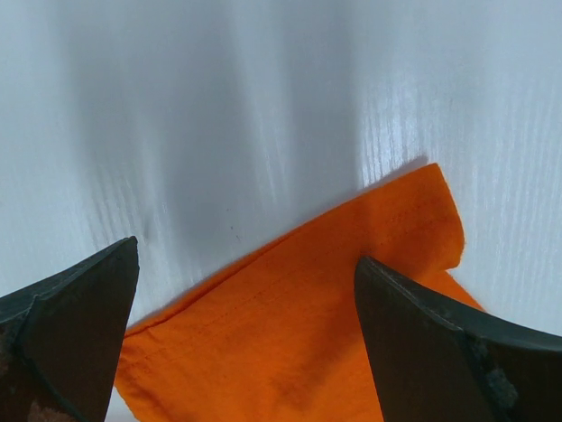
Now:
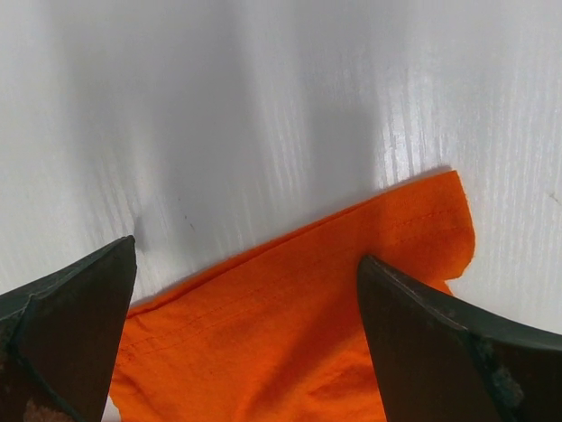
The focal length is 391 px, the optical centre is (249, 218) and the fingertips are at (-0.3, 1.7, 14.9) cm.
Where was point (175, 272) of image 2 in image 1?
[181, 279]
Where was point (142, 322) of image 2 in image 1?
[154, 334]
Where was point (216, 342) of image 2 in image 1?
[226, 347]
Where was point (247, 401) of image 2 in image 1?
[266, 404]
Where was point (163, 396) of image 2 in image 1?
[181, 406]
